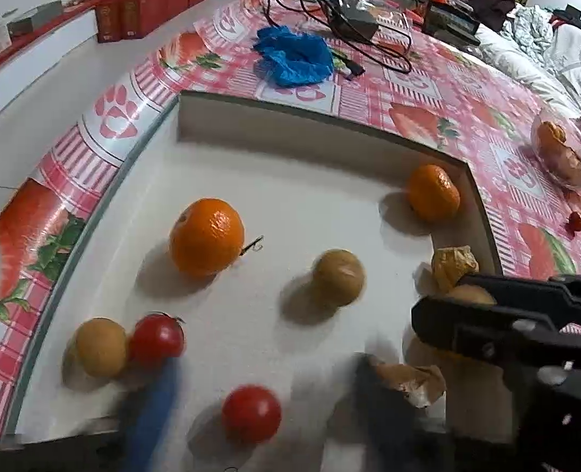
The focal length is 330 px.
### Along the viewing direction, how far away is point [346, 177]? (Unit: cm) Return JSON.
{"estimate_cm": 21.9}

### I want to know how far point [210, 75] is from the camera. (Unit: cm) Return JSON.
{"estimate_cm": 28.2}

### Checking: how far is point [2, 198] from my camera right now? (Unit: cm) Return JSON.
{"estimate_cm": 77.8}

### How far would I have to move to get from point [346, 177] to point [84, 162] in a straight line? (Unit: cm) Return JSON.
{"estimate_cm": 16.9}

### How far apart are point [483, 403] and point [209, 245] in real space, point to point? (Unit: cm) Return JSON.
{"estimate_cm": 15.4}

### Work out how far point [483, 403] is from the camera's viewpoint. (Unit: cm) Return JSON.
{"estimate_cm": 13.0}

### How big is the depth gap between point [84, 162] and point [209, 245]? (Unit: cm) Return JSON.
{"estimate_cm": 3.7}

